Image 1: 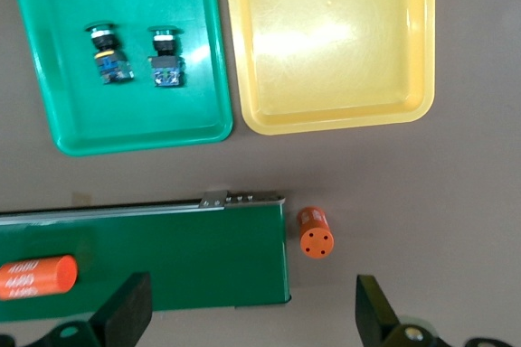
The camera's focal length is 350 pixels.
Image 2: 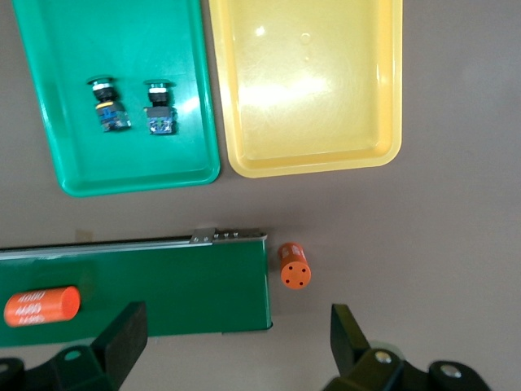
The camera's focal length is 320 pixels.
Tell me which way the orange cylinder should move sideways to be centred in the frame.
right
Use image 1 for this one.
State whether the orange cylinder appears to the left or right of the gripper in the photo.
left
